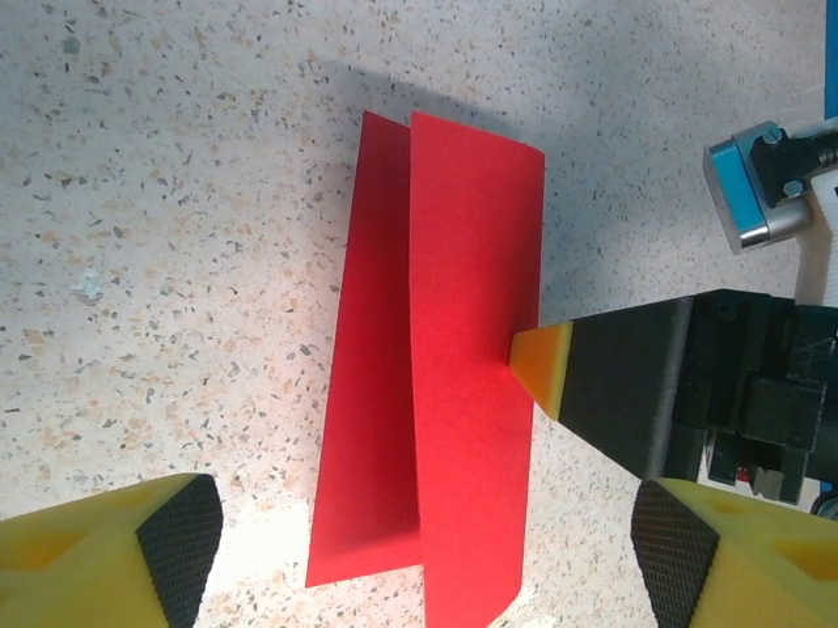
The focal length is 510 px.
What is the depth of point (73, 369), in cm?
15.0
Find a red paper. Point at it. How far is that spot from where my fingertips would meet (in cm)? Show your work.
Where the fingertips would meet: at (425, 500), depth: about 9.3 cm
Red paper: at (428, 412), depth: about 19.2 cm
Forward = object depth - fingertip depth = 19.2 - 9.3 = 9.9 cm
Right of the fingertips: about 0.2 cm
Down from the fingertips: about 0.3 cm
Distance = sqrt(forward^2 + right^2 + down^2) = sqrt(9.9^2 + 0.2^2 + 0.3^2) = 9.9 cm
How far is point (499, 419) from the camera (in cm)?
21.9
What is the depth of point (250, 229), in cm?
18.0
